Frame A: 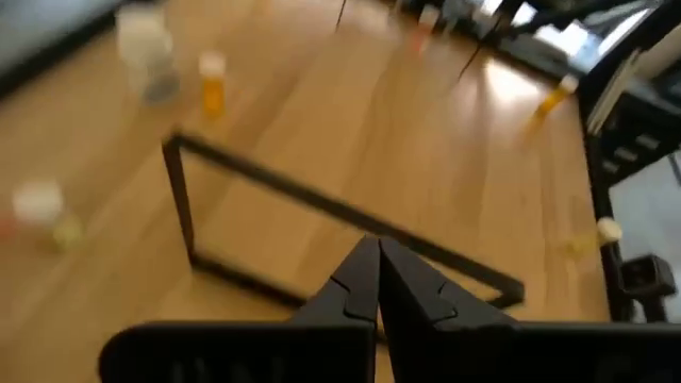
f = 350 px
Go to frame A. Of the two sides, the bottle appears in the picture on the left.
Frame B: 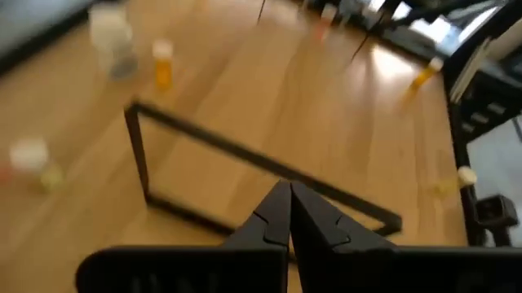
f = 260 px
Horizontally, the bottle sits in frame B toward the left.
